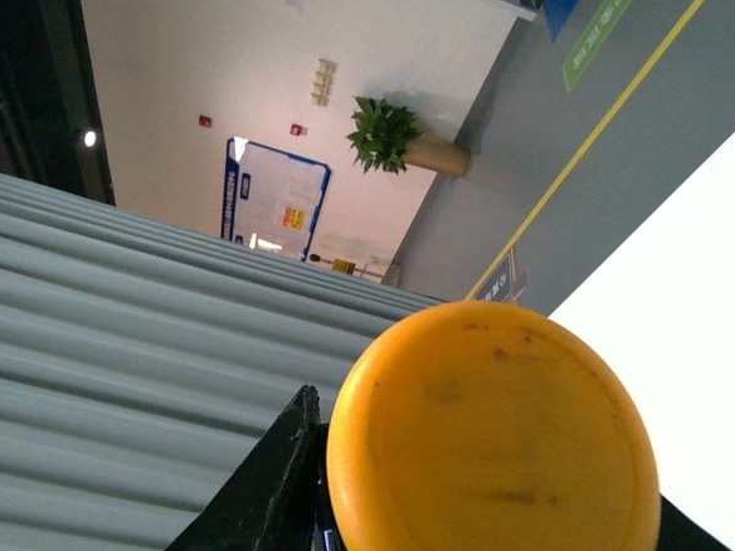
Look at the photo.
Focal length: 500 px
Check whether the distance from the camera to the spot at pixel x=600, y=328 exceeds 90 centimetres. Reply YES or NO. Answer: NO
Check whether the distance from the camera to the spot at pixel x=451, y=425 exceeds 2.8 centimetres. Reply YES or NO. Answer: YES
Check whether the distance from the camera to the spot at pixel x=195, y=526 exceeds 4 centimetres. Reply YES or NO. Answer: YES
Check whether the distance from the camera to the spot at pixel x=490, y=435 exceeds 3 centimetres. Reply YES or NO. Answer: YES
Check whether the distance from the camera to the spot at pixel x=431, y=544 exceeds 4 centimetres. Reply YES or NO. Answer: YES
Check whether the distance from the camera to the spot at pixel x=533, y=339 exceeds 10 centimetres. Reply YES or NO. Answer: NO
